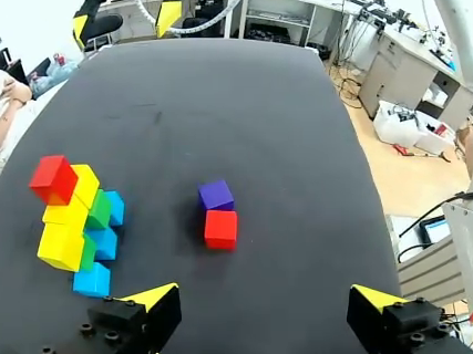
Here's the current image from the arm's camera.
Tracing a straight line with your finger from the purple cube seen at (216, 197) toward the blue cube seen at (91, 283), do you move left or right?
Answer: left
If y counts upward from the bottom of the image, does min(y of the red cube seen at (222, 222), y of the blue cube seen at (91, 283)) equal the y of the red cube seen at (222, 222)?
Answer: no
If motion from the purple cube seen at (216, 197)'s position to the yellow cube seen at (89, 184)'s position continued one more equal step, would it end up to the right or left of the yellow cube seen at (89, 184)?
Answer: left
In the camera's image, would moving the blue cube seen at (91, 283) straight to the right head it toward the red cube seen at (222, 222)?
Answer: yes
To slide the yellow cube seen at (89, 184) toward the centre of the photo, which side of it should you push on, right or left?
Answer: left
